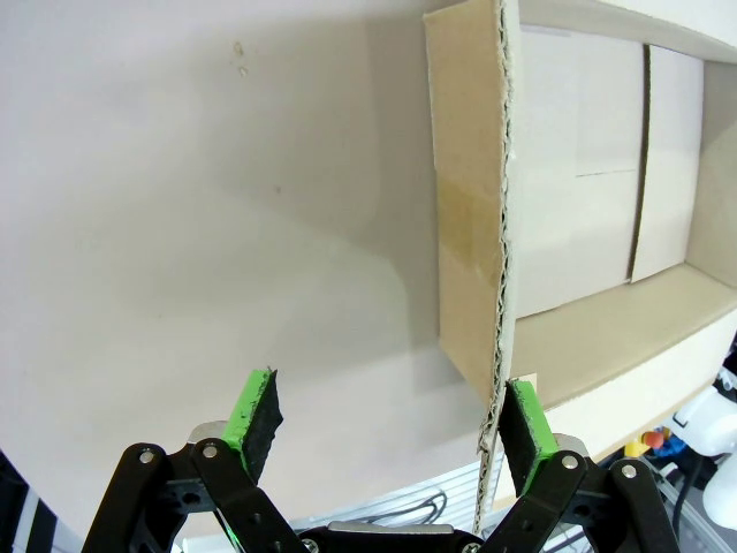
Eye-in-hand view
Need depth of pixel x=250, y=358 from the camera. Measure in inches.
11.8 in
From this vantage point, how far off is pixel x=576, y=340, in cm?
31.6 cm
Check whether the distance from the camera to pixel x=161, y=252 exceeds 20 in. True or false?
false
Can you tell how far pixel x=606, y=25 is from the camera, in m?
0.212 m
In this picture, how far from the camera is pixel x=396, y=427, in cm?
37.2 cm
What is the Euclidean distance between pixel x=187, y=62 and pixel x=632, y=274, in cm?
43.0 cm
